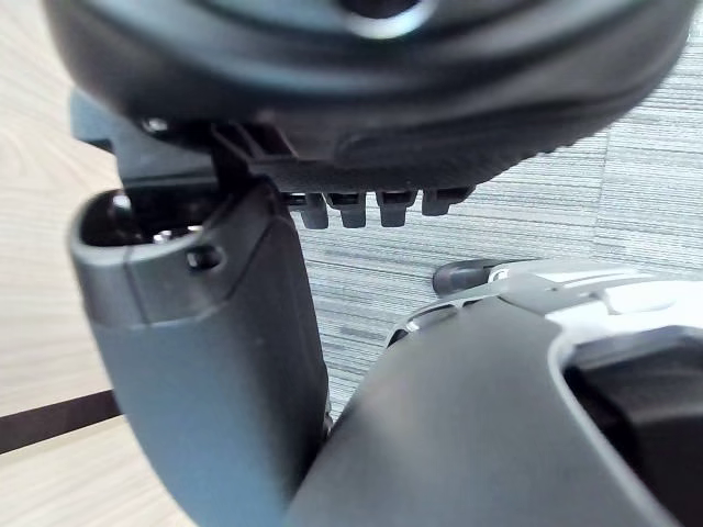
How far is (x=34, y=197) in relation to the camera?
0.969 ft

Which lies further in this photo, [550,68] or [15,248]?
[15,248]

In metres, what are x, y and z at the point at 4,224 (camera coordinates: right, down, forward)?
(-0.304, -0.038, 0.277)

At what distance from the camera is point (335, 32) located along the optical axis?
0.042m

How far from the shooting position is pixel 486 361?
0.086 metres

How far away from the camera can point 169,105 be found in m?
0.048

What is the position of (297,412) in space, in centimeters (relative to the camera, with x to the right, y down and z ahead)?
(-1.3, 2.9, 6.7)

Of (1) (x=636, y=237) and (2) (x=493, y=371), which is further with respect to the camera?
(1) (x=636, y=237)

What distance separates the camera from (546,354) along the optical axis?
0.273 ft

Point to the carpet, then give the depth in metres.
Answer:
(615, 186), 0.522 metres

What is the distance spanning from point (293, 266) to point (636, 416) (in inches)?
2.82

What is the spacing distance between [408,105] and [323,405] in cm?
6.4

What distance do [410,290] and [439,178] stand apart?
52.9 cm

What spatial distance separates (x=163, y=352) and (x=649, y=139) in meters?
0.706

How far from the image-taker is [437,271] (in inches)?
22.67

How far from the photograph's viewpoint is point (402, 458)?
0.209 ft

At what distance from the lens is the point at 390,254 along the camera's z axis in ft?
1.999

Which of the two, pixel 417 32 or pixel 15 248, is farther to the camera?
pixel 15 248
